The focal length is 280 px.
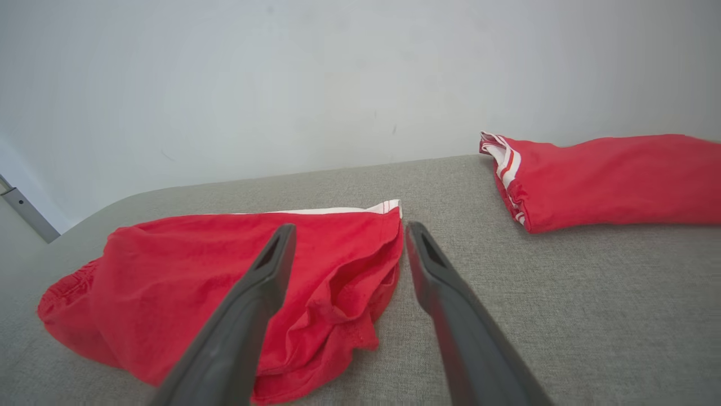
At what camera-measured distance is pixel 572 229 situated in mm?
192

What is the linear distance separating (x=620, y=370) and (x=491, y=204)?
126 mm

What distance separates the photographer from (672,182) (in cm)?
18.0

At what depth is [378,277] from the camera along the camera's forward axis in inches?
6.57

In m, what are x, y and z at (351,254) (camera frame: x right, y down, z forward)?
(-0.005, 0.036, 0.189)

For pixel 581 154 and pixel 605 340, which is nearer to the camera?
pixel 605 340

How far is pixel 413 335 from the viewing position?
0.146 meters

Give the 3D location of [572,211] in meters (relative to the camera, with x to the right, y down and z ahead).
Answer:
(0.135, 0.007, 0.173)

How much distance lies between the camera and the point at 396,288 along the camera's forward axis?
0.170 meters

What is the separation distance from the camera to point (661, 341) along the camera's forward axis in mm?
130

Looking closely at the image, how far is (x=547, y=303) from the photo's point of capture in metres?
0.151

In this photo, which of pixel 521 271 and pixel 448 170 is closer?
pixel 521 271

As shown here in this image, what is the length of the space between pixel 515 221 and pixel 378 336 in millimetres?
131

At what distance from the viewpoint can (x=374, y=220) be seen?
213 mm

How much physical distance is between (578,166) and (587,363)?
0.460 ft

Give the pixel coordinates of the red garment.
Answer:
[225,276]

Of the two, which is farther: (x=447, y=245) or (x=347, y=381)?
(x=447, y=245)

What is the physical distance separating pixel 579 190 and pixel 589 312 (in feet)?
0.267
